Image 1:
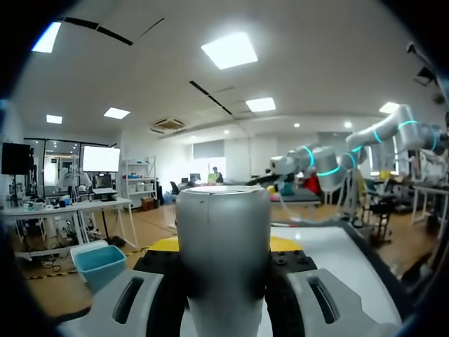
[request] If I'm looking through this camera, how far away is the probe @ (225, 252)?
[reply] 6 centimetres
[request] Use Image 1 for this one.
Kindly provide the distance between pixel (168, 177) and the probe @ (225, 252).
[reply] 563 centimetres
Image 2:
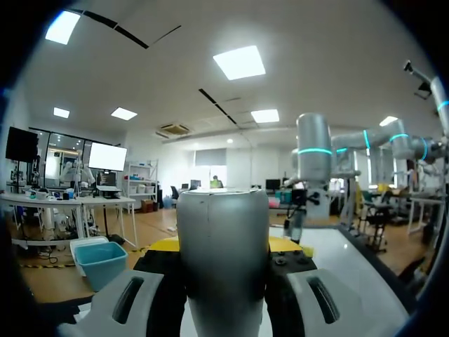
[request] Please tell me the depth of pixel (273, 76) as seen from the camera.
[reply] 191 centimetres
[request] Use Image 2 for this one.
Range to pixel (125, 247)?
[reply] 157 centimetres
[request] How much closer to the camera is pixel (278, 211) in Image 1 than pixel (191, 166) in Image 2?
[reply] 256 centimetres
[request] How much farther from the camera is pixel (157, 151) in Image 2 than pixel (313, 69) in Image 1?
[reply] 330 centimetres
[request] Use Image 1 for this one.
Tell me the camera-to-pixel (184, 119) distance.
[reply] 386 centimetres
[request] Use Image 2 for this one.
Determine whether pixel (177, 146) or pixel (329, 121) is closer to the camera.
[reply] pixel (329, 121)
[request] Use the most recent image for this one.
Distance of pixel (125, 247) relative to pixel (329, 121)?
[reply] 501 centimetres
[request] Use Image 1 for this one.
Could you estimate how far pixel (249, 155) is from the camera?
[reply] 485 centimetres
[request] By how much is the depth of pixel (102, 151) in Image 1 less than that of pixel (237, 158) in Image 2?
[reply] 363 centimetres
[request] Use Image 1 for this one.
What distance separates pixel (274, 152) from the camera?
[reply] 459 centimetres
